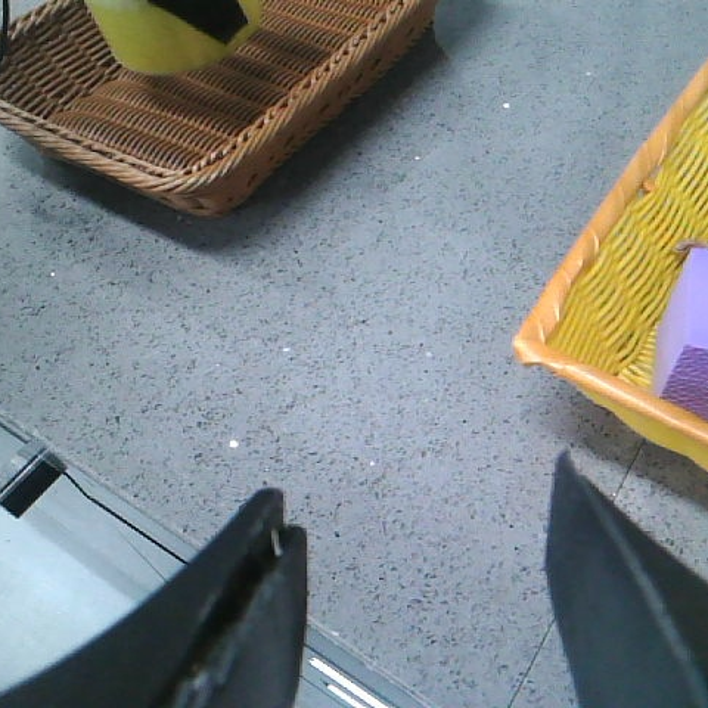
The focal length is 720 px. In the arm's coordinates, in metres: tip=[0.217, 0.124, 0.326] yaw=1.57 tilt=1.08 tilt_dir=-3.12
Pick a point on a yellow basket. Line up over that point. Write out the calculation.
Yellow basket: pixel (590, 328)
Where the gripper would land: below the picture
Gap right in the picture ~ 0.074 m
Gap up in the picture ~ 0.174 m
Picture right, in the arm's axes = (cos(yaw), sin(yaw)) = (cos(1.57), sin(1.57)) = (0.001, 1.000)
Picture up, in the arm's axes = (-sin(yaw), cos(yaw)) = (-1.000, 0.001)
Move = gap right * picture right + gap up * picture up = 0.074 * (0.001, 1.000) + 0.174 * (-1.000, 0.001) = (-0.174, 0.074) m
Target = tip + move = (0.217, 0.124) + (-0.174, 0.074) = (0.043, 0.198) m
Distance to move = sqrt((-0.174)**2 + 0.074**2) = 0.189 m
Already lined up (within 0.02 m)? 0.189 >= 0.02, so no
